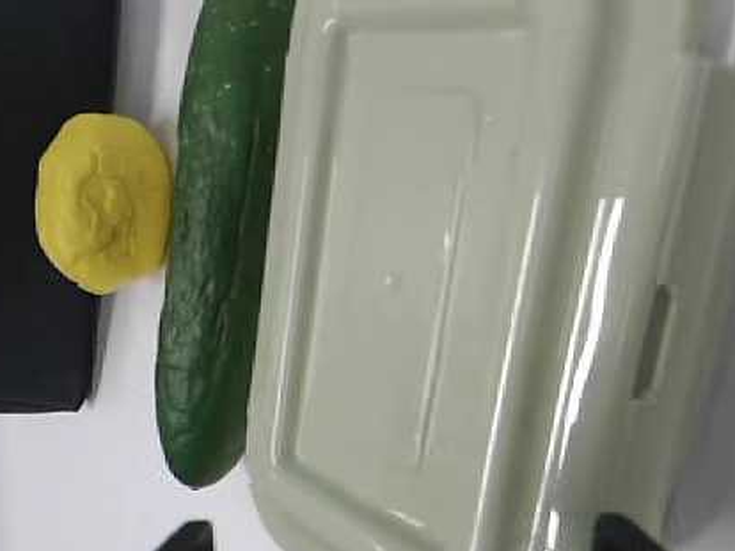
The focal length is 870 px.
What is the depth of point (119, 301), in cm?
39.4
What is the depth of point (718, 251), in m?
0.143
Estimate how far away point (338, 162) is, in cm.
18.3
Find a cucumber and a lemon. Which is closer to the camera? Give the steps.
Cucumber: at (237, 61), depth ≈ 24.8 cm
Lemon: at (103, 205), depth ≈ 33.0 cm
Compare the depths: 24.8 < 33.0
Answer: cucumber
